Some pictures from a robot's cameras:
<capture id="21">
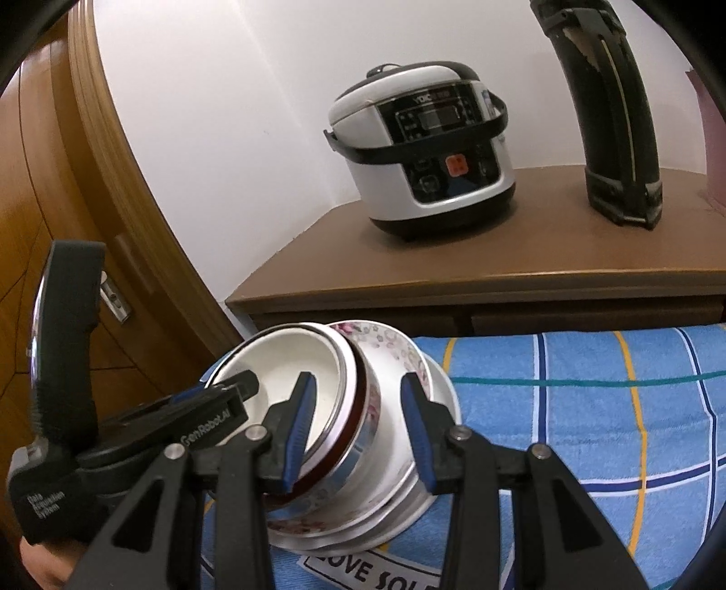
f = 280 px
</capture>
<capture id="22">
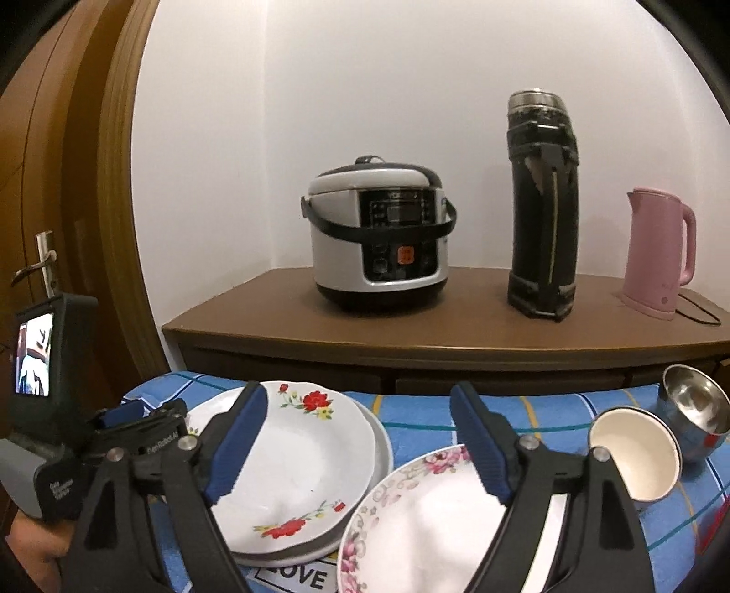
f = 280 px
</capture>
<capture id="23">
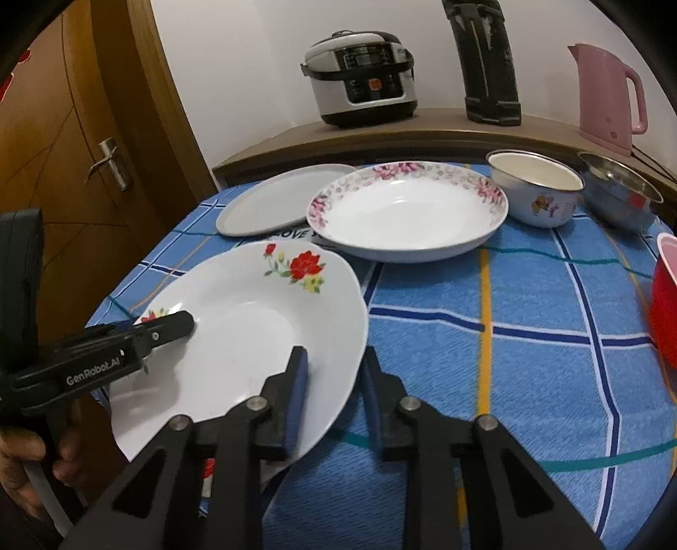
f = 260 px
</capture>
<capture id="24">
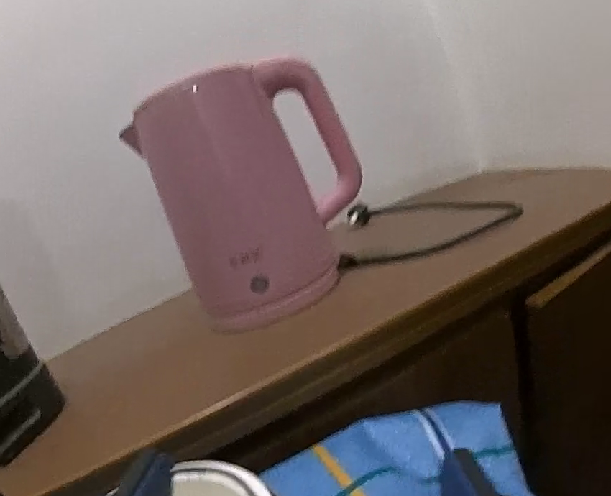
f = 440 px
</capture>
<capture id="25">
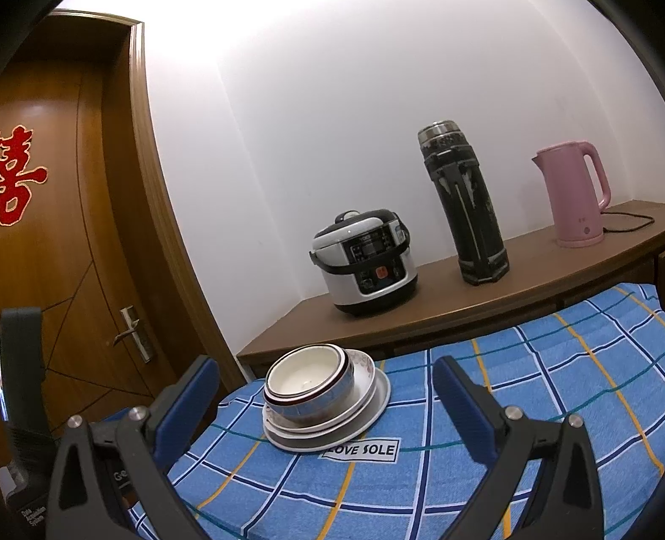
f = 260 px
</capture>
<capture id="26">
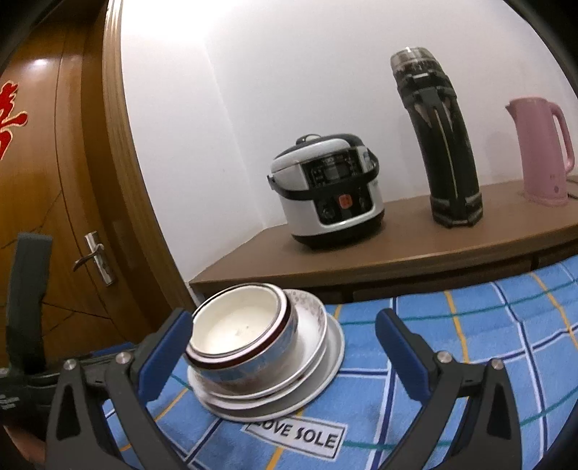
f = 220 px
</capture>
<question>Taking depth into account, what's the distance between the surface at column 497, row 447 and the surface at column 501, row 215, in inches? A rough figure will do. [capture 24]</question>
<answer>About 12 inches apart.</answer>
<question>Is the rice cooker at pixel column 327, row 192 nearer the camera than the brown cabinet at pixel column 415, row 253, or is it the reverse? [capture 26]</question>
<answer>The brown cabinet is the nearer one.</answer>
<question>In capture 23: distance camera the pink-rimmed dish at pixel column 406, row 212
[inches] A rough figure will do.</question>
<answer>9 inches, roughly.</answer>
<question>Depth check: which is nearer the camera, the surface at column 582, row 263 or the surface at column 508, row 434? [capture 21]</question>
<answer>The surface at column 508, row 434 is closer.</answer>
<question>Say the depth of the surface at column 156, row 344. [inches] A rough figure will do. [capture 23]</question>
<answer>The depth is 6 inches.</answer>
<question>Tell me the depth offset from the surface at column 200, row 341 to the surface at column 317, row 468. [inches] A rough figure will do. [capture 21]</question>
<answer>My estimate is -12 inches.</answer>
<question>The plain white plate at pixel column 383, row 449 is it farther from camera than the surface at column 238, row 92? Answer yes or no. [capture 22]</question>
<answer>no</answer>
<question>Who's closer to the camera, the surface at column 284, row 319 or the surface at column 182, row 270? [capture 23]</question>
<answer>The surface at column 284, row 319 is closer to the camera.</answer>
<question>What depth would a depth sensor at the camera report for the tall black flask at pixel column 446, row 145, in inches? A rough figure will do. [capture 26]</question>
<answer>It's 10 inches away.</answer>
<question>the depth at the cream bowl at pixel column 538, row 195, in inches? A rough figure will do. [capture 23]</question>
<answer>The cream bowl at pixel column 538, row 195 sits about 6 inches away.</answer>
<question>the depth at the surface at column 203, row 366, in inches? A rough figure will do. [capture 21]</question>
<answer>19 inches, roughly.</answer>
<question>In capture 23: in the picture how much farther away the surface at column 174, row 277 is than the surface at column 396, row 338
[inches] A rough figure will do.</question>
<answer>Looks like 5 inches.</answer>
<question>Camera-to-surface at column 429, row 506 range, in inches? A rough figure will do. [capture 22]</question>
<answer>About 6 inches from the camera.</answer>
